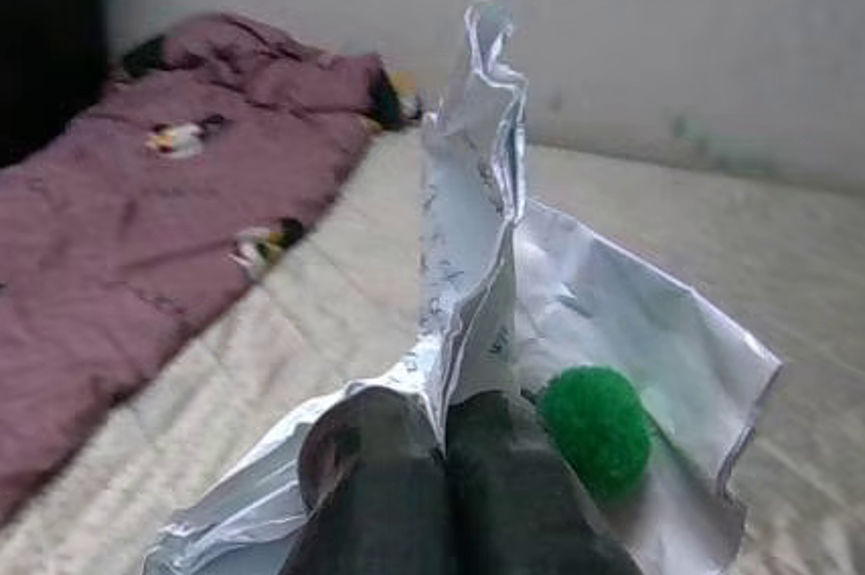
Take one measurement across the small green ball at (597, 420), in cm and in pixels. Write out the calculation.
Physical span ≈ 2.0 cm
Endpoints: (565, 369), (636, 482)
Apparent span = √((636 − 565)² + (482 − 369)²) = 133 px
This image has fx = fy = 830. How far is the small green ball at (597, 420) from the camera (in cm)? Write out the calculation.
Depth = focal length × physical span ÷ apparent span = 830 × 2.0 ÷ 133 = 12.5 cm
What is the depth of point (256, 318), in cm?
87.3
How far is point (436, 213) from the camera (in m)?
0.120
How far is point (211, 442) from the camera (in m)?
0.709
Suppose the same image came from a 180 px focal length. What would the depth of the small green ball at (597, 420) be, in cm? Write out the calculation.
Depth = focal length × physical span ÷ apparent span = 180 × 2.0 ÷ 133 = 2.7 cm
